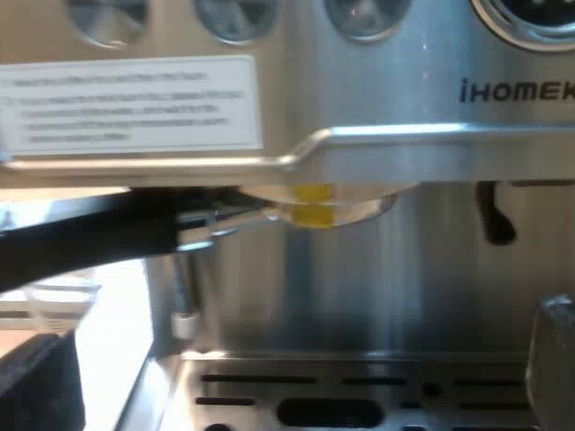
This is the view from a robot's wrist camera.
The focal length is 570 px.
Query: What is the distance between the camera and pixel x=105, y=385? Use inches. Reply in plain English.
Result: The camera is separated from pixel x=105, y=385 by 12.9in.
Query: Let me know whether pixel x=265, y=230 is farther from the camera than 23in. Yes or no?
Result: no
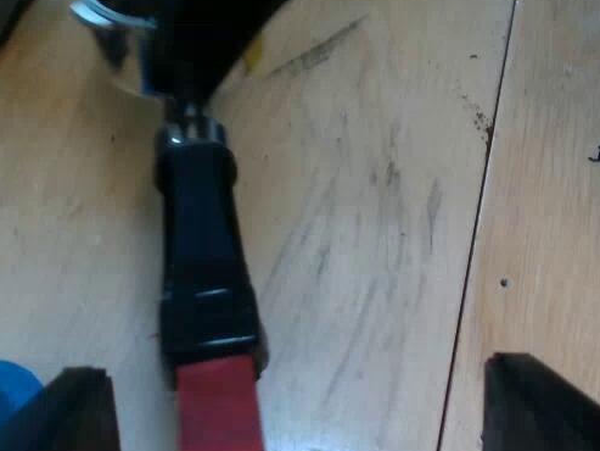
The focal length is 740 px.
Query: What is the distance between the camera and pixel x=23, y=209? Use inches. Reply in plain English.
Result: The camera is separated from pixel x=23, y=209 by 13.0in.
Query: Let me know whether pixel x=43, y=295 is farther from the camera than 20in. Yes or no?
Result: no
